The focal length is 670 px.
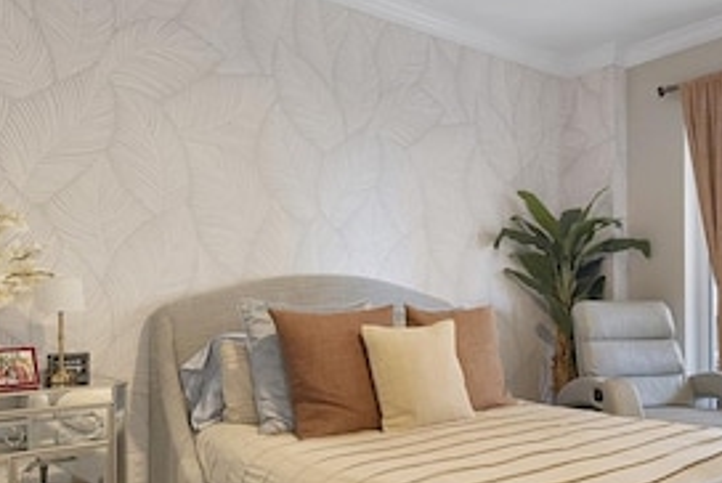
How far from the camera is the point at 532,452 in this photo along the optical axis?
1.97 meters

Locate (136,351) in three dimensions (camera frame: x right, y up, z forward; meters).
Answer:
(-0.88, -0.47, 2.96)

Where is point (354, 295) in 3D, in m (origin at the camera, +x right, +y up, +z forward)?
(0.00, -0.27, 3.28)

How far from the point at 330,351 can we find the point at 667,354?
6.72 feet

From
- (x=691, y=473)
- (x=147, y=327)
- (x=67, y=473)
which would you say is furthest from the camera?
(x=147, y=327)

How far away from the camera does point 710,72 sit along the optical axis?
3708 millimetres

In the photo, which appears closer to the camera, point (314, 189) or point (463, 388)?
point (463, 388)

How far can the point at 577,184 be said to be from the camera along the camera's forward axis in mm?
4367

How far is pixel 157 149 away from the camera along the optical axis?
305 centimetres

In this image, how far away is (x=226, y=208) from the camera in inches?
125

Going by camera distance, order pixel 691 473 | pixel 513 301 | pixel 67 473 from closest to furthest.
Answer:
pixel 691 473
pixel 67 473
pixel 513 301

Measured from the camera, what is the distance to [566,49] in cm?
432

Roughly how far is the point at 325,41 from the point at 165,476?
214cm

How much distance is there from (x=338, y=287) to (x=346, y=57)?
120 cm

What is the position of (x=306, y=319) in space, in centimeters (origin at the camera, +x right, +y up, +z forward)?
(-17, -30, 259)

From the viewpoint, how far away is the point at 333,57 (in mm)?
3514

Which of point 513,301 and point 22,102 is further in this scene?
point 513,301

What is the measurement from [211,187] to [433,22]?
1609 mm

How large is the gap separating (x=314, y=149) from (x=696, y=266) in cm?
238

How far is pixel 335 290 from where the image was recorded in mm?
3245

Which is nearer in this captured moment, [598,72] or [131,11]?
[131,11]

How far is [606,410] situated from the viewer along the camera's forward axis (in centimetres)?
298

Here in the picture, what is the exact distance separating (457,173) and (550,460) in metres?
2.30
